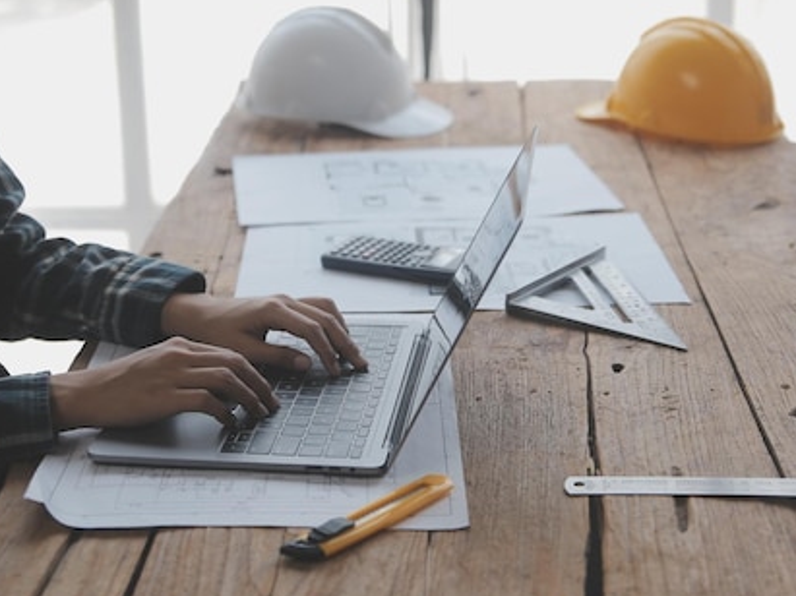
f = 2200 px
Input: Which is closer to the camera if you compare the yellow hard hat at column 694, row 88 and the blueprint paper at column 520, row 268?
Output: the blueprint paper
Input: Okay, and how long is the white hard hat at column 337, row 76? In centimetres, please. A rough figure will do. Say it as you would aloud.
Output: twenty-two centimetres
Input: Checking: how far is the white hard hat at column 337, row 76 from my camera right now? In centimetres, please. A rough figure will do. Say it as you would aloud.
Output: two hundred thirty-nine centimetres
